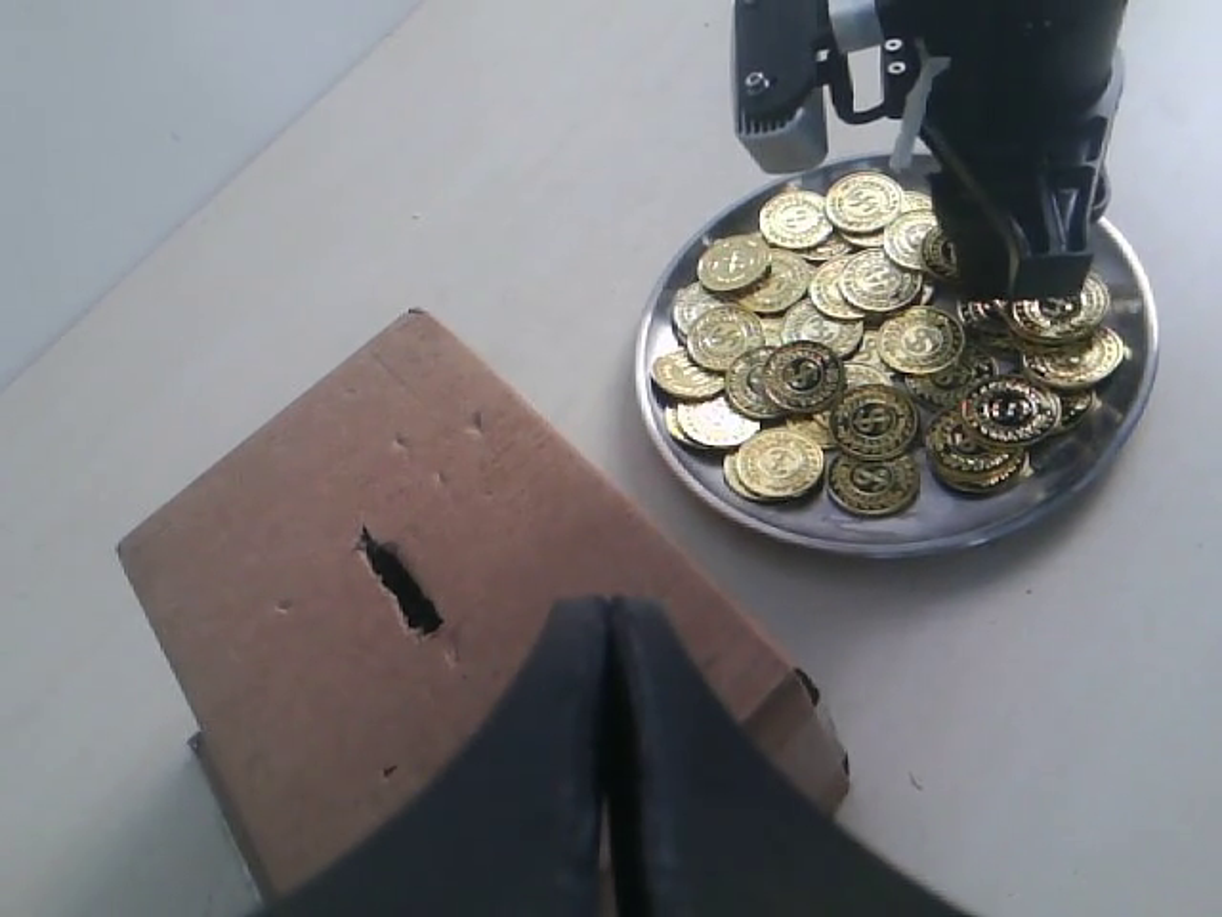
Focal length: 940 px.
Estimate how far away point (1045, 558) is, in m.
0.329
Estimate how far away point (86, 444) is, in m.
0.511
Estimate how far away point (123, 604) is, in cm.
44.3
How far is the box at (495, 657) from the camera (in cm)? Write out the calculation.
Real size ≈ 13.7 cm
Edge pixels: (244, 857), (656, 531)
Apparent size = √((656 − 244)² + (857 − 531)²) = 525 px
Distance from the camera = focal length × real size / apparent size = 940 × 13.7 / 525 = 24.5 cm
